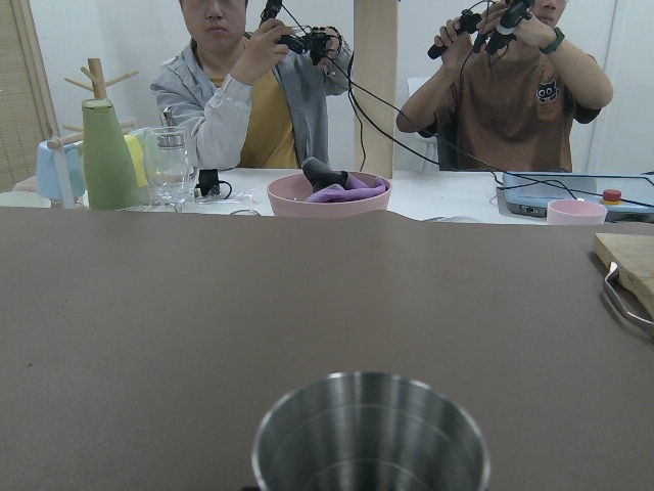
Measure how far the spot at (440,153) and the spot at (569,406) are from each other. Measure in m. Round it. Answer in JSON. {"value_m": 1.38}
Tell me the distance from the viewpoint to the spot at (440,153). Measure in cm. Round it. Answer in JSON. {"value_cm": 157}
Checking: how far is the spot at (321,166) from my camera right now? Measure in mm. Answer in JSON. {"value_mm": 753}
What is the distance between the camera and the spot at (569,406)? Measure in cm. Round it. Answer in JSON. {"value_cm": 27}
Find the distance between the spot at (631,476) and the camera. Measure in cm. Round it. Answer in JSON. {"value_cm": 23}
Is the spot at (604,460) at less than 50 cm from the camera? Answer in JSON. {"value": true}
